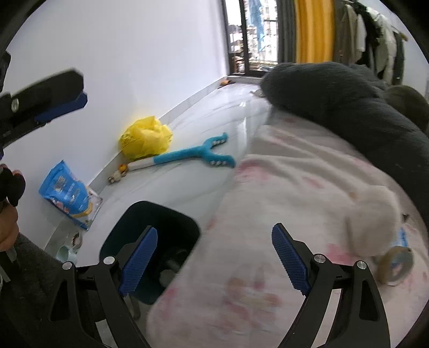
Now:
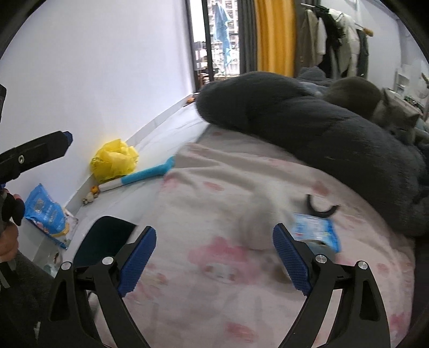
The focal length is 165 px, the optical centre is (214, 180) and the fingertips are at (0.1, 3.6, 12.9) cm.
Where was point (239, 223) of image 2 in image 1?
[346, 228]
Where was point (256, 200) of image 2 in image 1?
[376, 206]
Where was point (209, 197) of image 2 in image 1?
[312, 195]
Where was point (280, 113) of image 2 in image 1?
[358, 111]
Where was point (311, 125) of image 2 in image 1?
[386, 131]
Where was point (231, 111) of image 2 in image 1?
[310, 99]
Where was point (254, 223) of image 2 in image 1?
[372, 230]
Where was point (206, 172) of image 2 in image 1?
[301, 165]
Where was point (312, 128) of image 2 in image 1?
[385, 133]
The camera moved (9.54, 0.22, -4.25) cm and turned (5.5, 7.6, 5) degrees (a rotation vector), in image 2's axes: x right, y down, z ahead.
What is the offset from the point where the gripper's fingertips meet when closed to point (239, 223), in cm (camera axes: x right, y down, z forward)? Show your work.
Same point in image 1: (346, 228)
Lens distortion: too large to triangulate
Depth by eye ~ 18.3 cm
Right of the camera ~ 2.9 cm
Down from the camera ~ 5.0 cm
From the fingertips = (right, down, depth) - fingertips = (2.9, 5.0, 18.3) - (0.1, 3.6, 12.9) = (2.8, 1.4, 5.4) cm
Between the fingers? no
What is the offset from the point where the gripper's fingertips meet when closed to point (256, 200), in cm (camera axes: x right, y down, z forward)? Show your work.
Same point in image 1: (376, 206)
Lens distortion: too large to triangulate
Depth by eye ~ 15.0 cm
Right of the camera = (x - centre x) * depth / focal length = (256 - 214) * 15.0 / 165 = 3.8 cm
Down from the camera = (y - centre y) * depth / focal length = (200 - 180) * 15.0 / 165 = 1.8 cm
From the fingertips = (right, down, depth) - fingertips = (3.8, 1.8, 15.0) - (0.1, 3.6, 12.9) = (3.7, -1.8, 2.1) cm
Between the fingers? no
